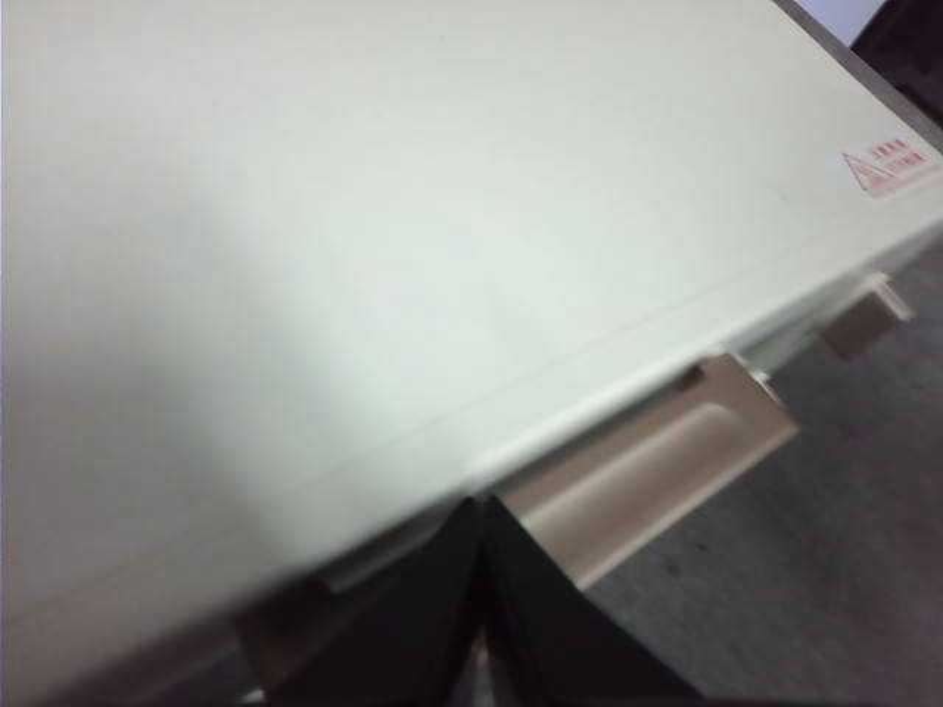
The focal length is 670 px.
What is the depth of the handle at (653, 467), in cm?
14.1
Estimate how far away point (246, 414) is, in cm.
12.0
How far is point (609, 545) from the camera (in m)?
0.137
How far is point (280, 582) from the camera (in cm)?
11.0
